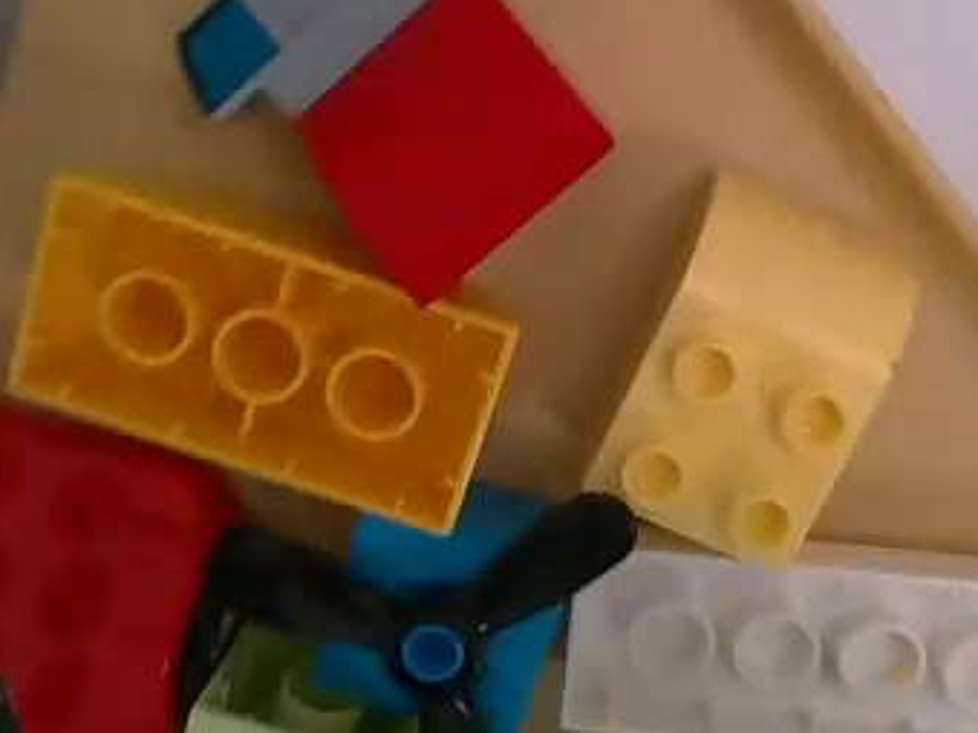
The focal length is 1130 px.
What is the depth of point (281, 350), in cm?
15.5
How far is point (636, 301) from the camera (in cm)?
17.3
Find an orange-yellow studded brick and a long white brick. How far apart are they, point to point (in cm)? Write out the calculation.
Orange-yellow studded brick: at (258, 353), depth ~ 15.5 cm
Long white brick: at (898, 647), depth ~ 17.1 cm
Difference in the image plane ~ 10.4 cm
Depth difference = 17.1 - 15.5 = 1.6 cm
Straight-line distance = sqrt(difference in the image plane**2 + depth difference**2) = sqrt(10.4**2 + 1.6**2) = 10.5 cm
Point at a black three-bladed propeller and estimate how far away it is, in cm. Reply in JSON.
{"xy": [437, 653], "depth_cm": 16.3}
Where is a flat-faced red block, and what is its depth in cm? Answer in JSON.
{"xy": [454, 134], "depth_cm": 14.4}
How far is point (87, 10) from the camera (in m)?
0.17
